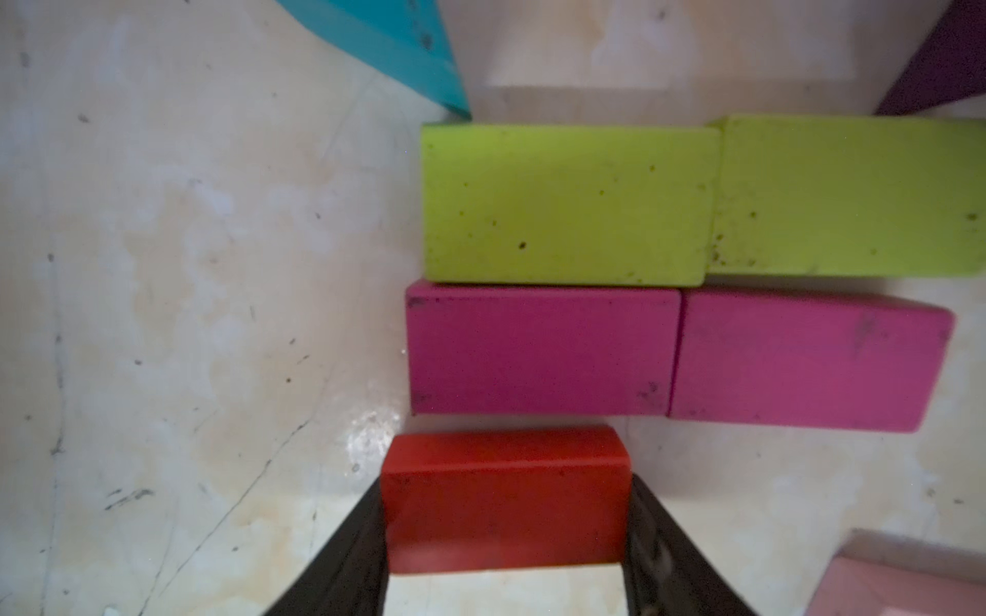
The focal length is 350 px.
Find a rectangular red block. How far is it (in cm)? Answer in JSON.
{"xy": [491, 499], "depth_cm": 8.5}
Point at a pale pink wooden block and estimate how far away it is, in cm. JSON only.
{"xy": [860, 589], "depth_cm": 9.8}
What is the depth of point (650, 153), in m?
0.07
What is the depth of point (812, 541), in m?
0.10
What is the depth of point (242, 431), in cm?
9.9
